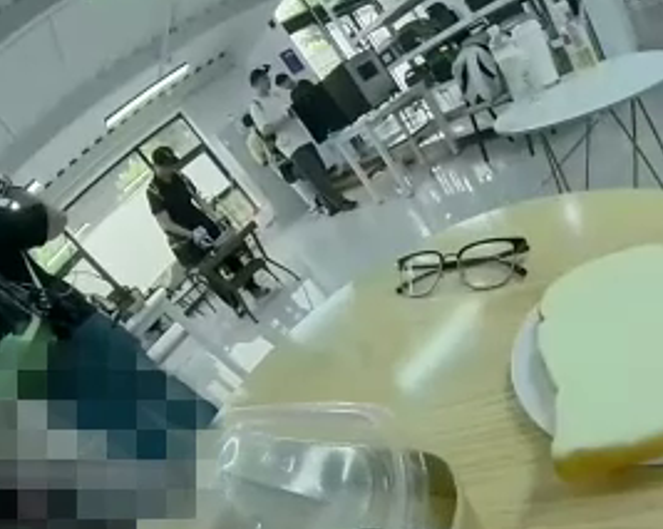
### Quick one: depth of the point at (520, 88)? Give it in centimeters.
78.8

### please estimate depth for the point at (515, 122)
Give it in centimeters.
84.3

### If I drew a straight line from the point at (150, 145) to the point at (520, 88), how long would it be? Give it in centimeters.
534.8

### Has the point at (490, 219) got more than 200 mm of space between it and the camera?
yes

